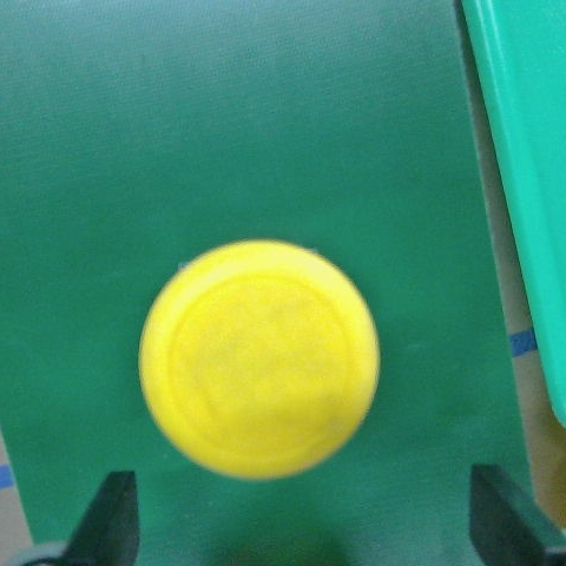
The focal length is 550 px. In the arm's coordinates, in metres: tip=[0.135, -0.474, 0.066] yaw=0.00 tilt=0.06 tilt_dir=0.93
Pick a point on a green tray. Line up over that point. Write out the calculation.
Green tray: at (554, 59)
Going straight down, the gripper lands at: (299, 479)
Error right in the picture ≈ 0.108 m
Error up in the picture ≈ 0.138 m
Picture right, in the arm's axes = (cos(yaw), sin(yaw)) = (cos(0.00), sin(0.00)) = (1.000, 0.000)
Picture up, in the arm's axes = (-sin(yaw), cos(yaw)) = (0.000, 1.000)
Move = error right * picture right + error up * picture up = 0.108 * (1.000, 0.000) + 0.138 * (0.000, 1.000) = (0.108, 0.138) m
New position = tip + move = (0.135, -0.474) + (0.108, 0.138) = (0.243, -0.336) m
Length of the move = sqrt(0.108^2 + 0.138^2) = 0.175 m
Lined up to begin with (within 0.02 m)? 0.175 >= 0.02, so no
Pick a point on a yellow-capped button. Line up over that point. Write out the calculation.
Yellow-capped button: at (261, 359)
Going straight down, the gripper lands at: (299, 479)
Error right in the picture ≈ -0.011 m
Error up in the picture ≈ 0.039 m
Picture right, in the arm's axes = (cos(yaw), sin(yaw)) = (cos(0.00), sin(0.00)) = (1.000, 0.000)
Picture up, in the arm's axes = (-sin(yaw), cos(yaw)) = (0.000, 1.000)
Move = error right * picture right + error up * picture up = -0.011 * (1.000, 0.000) + 0.039 * (0.000, 1.000) = (-0.011, 0.039) m
New position = tip + move = (0.135, -0.474) + (-0.011, 0.039) = (0.124, -0.435) m
Length of the move = sqrt((-0.011)^2 + 0.039^2) = 0.041 m
Lined up to begin with (within 0.02 m)? 0.041 >= 0.02, so no
